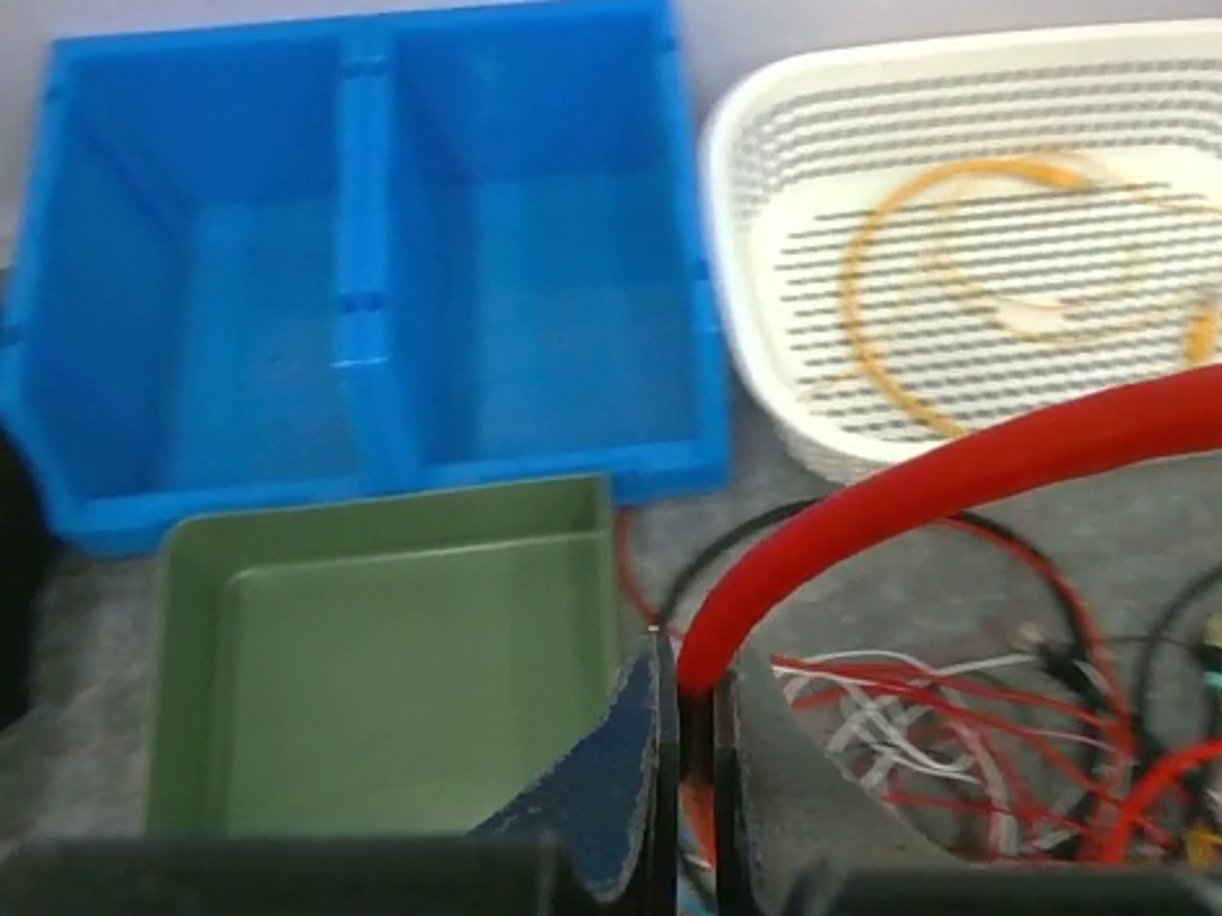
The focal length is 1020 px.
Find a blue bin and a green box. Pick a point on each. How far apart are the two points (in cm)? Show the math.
Blue bin: at (247, 206), depth ~ 58.2 cm
Green box: at (380, 665), depth ~ 48.3 cm
Gap in the image plane ~ 27.4 cm
Depth gap = 58.2 - 48.3 = 9.9 cm
Total distance = sqrt(gap in the image plane**2 + depth gap**2) = sqrt(27.4**2 + 9.9**2) = 29.1 cm
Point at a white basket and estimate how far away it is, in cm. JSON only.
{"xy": [1199, 125], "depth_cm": 58.4}
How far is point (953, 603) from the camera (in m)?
0.501
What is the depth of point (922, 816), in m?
0.456
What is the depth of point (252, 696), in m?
0.476
